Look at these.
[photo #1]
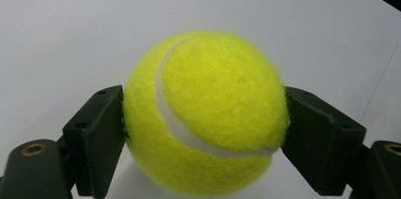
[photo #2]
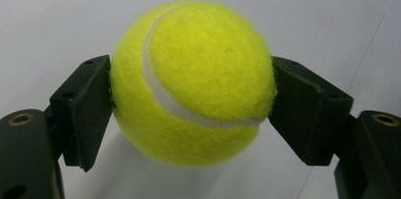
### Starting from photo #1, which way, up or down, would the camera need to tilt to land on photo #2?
down

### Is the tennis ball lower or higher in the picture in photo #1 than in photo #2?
lower

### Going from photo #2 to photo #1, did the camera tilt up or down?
up

